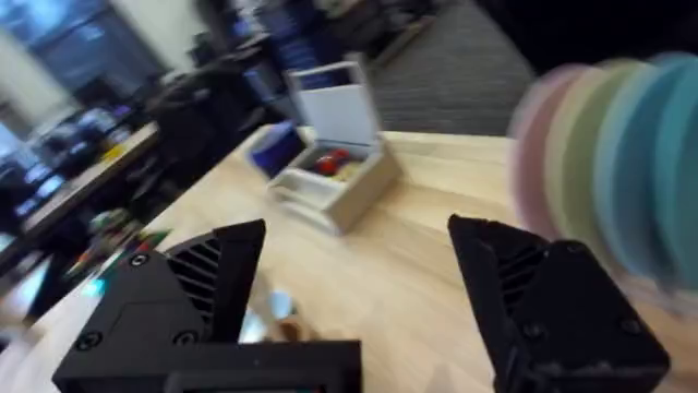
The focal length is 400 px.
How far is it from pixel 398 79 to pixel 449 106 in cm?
109.6

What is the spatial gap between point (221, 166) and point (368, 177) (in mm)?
658

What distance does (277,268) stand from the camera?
477 millimetres

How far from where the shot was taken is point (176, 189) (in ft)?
6.392

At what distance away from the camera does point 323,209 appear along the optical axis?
43.1 cm

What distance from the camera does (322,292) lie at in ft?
1.287

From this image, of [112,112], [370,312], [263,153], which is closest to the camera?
[370,312]

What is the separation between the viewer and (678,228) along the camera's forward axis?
0.516 ft

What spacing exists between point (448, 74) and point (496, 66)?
412 mm

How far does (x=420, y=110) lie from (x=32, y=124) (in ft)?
11.426

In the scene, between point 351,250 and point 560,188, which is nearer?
point 560,188

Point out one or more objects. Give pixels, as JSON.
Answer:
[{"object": "white tray", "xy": [332, 179]}]

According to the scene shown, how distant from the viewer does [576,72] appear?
222 millimetres

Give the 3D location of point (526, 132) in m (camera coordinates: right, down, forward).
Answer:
(0.093, -0.031, 0.215)

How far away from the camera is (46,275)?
146.3 cm

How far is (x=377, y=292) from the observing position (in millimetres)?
348

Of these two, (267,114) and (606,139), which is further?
(267,114)

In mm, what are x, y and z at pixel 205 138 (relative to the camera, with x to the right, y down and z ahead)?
(-724, -258, 1950)
